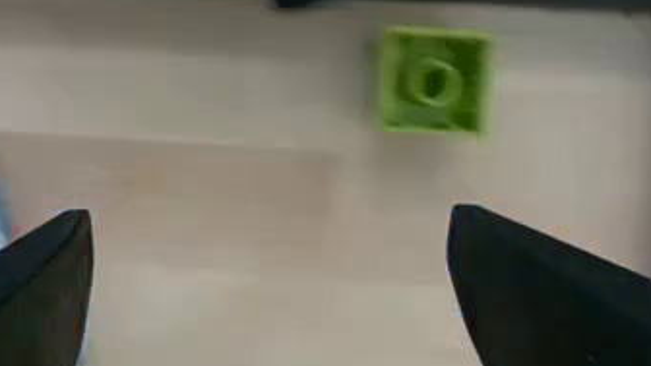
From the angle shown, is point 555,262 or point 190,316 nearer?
point 555,262

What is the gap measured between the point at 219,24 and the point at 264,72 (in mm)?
23

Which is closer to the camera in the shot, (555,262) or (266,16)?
(555,262)

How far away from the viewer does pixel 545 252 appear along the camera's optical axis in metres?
0.091

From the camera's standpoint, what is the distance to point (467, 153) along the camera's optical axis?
0.226 metres

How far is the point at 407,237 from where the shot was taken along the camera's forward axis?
227 mm

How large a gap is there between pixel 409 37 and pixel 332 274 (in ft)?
0.276

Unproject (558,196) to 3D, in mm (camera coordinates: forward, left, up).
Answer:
(231, -78, -4)

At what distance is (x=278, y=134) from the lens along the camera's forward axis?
21.8 cm

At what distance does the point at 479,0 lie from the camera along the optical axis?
0.208 metres

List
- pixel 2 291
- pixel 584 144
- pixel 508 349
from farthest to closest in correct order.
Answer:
pixel 584 144, pixel 508 349, pixel 2 291

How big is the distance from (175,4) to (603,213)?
163 mm

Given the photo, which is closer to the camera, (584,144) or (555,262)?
(555,262)

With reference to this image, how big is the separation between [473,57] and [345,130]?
1.88 inches

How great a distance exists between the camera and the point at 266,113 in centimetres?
21.7

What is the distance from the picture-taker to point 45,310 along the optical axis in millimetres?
80

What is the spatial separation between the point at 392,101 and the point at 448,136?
0.030m

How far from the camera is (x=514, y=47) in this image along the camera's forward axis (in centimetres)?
22.3

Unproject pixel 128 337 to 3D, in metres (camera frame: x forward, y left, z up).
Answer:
(0.221, 0.070, -0.055)

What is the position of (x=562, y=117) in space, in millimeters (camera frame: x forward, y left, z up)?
(227, -79, 23)

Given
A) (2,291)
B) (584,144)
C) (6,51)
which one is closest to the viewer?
(2,291)

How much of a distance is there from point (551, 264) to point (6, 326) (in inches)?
2.67

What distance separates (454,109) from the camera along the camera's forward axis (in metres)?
0.204
